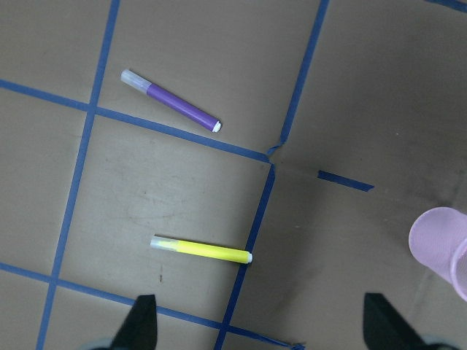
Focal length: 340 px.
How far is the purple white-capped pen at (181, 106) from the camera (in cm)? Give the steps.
Actual size ~ 13.6 cm
Endpoints: (121, 73), (219, 128)
Apparent size = sqrt((219 - 121)**2 + (128 - 73)**2) = 112 px
Depth = focal length * actual size / apparent size = 340 * 13.6 / 112 = 41.3 cm
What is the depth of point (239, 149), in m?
0.429
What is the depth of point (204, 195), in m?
0.438
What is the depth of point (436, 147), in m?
0.427
